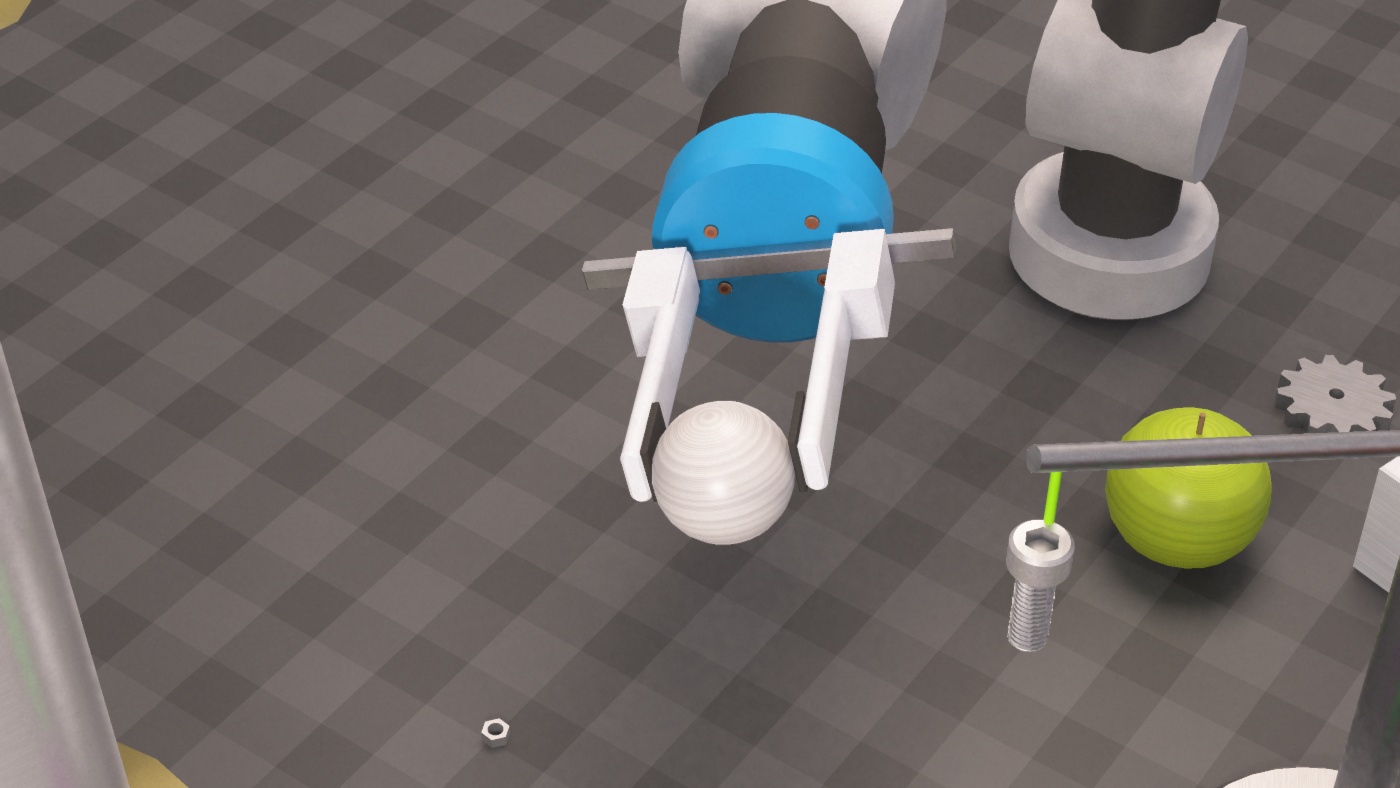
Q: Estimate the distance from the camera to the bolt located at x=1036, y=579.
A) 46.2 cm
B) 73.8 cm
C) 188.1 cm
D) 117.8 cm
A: B
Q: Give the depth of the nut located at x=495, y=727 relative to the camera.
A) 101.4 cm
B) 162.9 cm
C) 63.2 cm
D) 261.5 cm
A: A
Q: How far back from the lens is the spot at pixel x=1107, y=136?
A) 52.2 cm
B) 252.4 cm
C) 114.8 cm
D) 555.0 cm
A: C
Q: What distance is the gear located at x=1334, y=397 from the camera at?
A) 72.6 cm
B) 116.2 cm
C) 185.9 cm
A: B
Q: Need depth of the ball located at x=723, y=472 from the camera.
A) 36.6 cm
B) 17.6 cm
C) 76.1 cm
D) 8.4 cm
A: C
